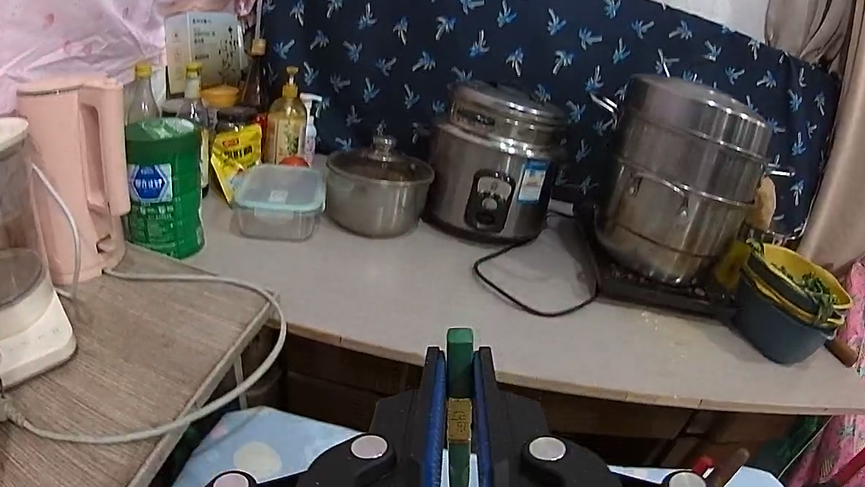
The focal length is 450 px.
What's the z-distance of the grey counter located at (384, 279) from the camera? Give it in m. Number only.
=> 0.64
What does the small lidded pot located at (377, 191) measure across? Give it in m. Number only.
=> 0.18
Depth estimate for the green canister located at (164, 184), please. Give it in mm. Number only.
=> 497
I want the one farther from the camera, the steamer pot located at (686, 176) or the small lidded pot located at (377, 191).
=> small lidded pot
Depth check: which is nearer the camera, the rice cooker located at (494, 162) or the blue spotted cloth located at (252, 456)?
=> blue spotted cloth
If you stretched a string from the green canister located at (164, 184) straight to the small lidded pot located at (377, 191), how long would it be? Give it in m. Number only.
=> 0.34
